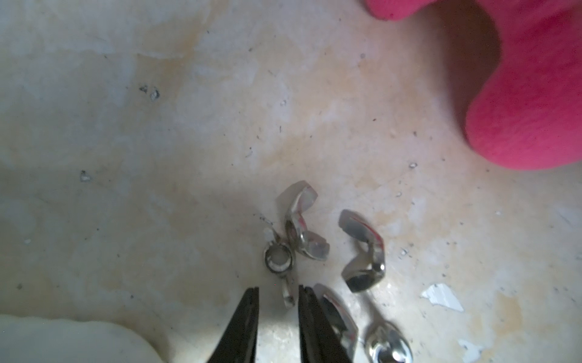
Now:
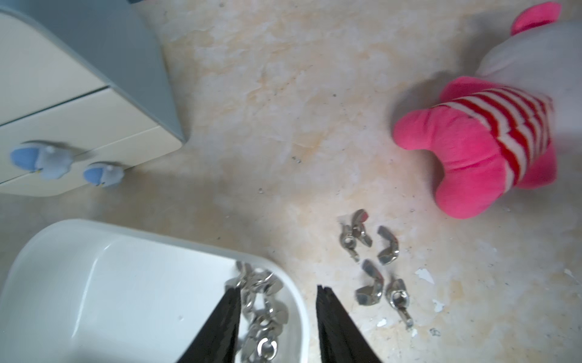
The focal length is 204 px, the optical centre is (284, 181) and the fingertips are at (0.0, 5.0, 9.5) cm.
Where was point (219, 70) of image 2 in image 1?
out of view
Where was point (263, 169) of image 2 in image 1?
[81, 126]
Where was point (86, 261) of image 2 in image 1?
out of view
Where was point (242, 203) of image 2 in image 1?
[50, 209]
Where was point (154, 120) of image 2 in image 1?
out of view
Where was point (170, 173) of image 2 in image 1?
out of view
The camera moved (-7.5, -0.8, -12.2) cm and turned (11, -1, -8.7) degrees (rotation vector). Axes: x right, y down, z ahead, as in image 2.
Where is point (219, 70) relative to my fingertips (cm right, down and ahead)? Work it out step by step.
Match in image 1: out of view, so can't triangulate
Depth ≈ 25.4 cm
Right of the camera ≈ -8.1 cm
Down from the camera ≈ -13.0 cm
Offset = (right, down, depth) - fingertips = (-8.1, -13.0, 25.4) - (0.0, 5.0, 9.5) = (-8.1, -18.0, 15.9) cm
Would closing now pinch that exact spot? no
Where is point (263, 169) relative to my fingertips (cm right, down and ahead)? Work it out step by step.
Match in image 1: (81, 126)
Lens distortion: small
Corrected for the turn = (81, 126) rotated by (-11, 1, 8.7) degrees = (104, 139)
Parallax in x = 104 - 263 = -159 px
Pixels from centre = 104 - 284 = -180 px
Depth = (focal length · move right - pixels from centre · move ahead) / parallax = (204 · (-7.5) - (-180) · (-12.2)) / (-159) = (-1530 - 2196) / (-159) = -3726 / (-159) = 23.4 cm
Right of the camera = (x - centre x) · depth / focal length = (263 - 284) · 23.4 / 204 = -2.4 cm
Down from the camera = (y - centre y) · depth / focal length = (169 - 181) · 23.4 / 204 = -1.4 cm
Offset = (right, down, depth) - fingertips = (-2.4, -1.4, 23.4) - (0.0, 5.0, 9.5) = (-2.4, -6.4, 13.9) cm
Would closing now pinch that exact spot? no
